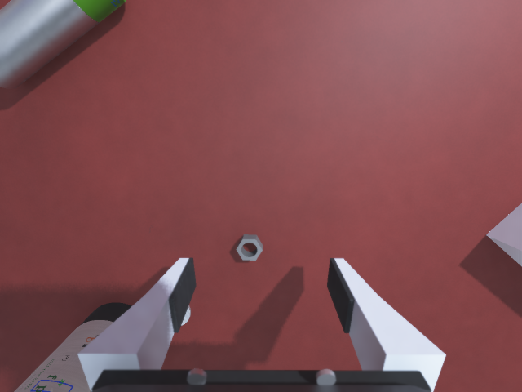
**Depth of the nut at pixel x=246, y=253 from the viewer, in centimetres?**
It's roughly 13.8 cm from the lens.

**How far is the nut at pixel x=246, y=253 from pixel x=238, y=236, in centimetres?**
That's roughly 1.1 cm.

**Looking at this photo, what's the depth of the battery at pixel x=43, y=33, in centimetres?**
About 10.0 cm from the camera.

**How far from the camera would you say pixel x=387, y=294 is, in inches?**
The depth is 5.8 in.

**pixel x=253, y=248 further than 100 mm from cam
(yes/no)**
yes

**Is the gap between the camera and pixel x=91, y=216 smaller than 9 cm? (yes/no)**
no

